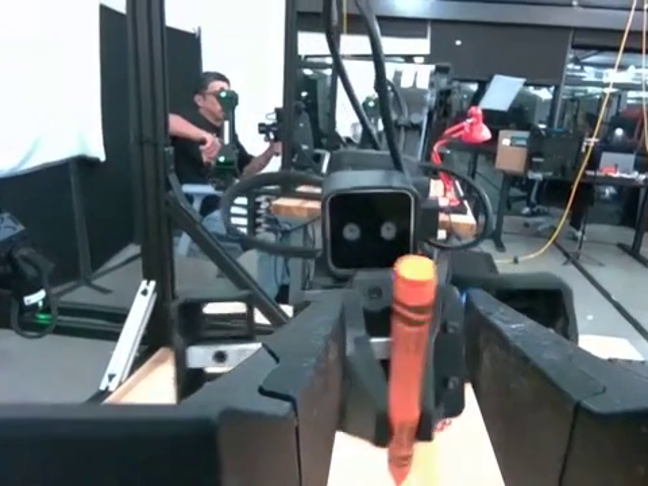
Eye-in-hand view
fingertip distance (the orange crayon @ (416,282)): 0.013 m
